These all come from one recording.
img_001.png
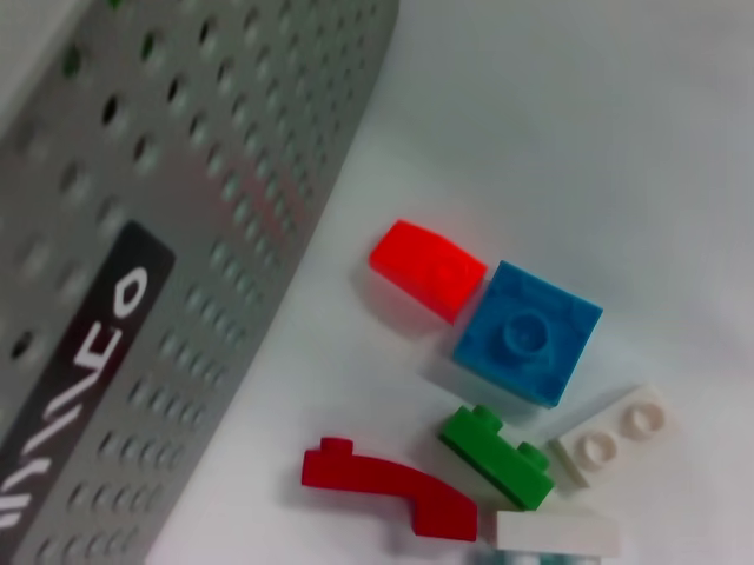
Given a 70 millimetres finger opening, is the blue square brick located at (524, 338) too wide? no
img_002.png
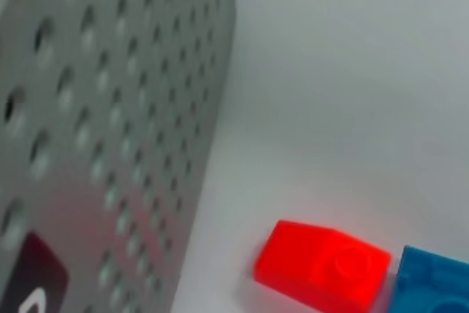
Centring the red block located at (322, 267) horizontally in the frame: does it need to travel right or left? left
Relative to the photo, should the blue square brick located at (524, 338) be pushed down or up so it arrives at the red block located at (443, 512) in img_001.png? down
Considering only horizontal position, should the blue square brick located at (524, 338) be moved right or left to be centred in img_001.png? left
